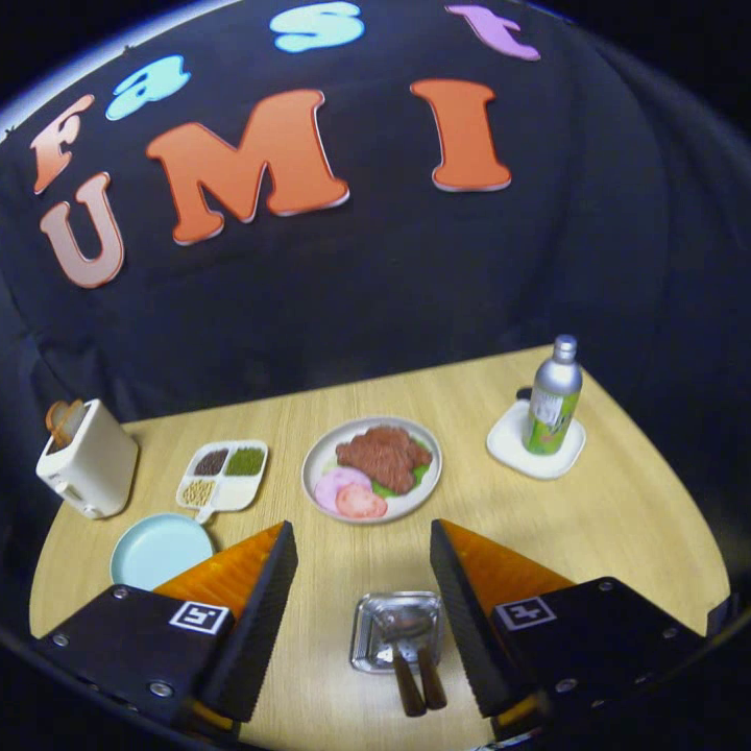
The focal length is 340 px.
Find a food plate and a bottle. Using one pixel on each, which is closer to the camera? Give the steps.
Food plate: pixel (371, 468), depth ≈ 46.8 cm
Bottle: pixel (555, 398), depth ≈ 35.9 cm
Depths: 35.9 < 46.8
Closer: bottle
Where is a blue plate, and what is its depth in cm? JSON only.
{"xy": [161, 550], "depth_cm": 40.4}
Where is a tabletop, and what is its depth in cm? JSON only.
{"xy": [625, 522], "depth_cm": 31.3}
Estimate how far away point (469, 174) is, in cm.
47.4
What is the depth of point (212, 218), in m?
0.536
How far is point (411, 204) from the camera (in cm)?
52.4
